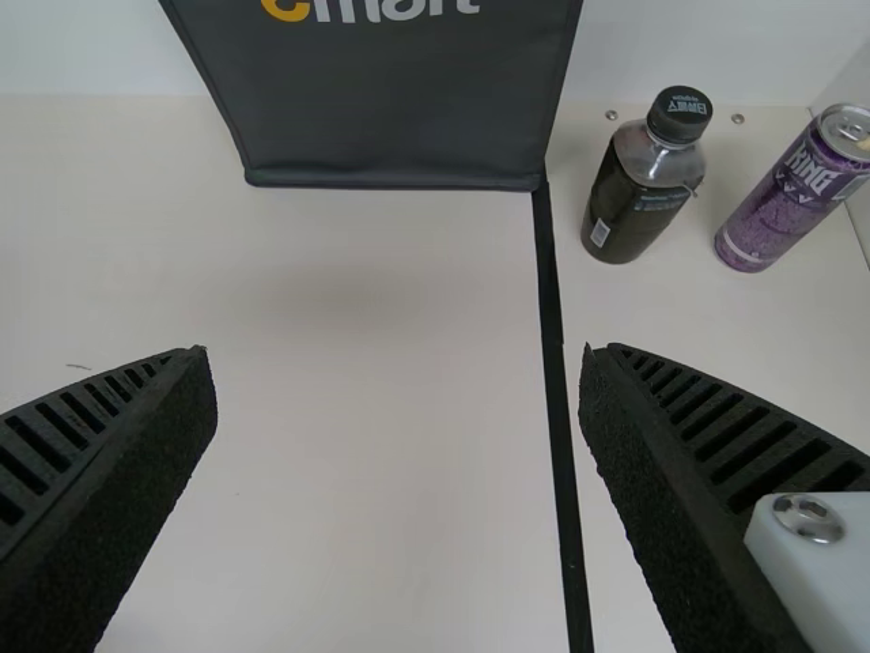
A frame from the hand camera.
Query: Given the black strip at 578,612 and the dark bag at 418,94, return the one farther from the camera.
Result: the dark bag
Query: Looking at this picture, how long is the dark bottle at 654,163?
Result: approximately 6.4 in
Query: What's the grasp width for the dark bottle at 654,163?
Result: approximately 2.9 in
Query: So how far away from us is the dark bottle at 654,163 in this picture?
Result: approximately 15.4 in
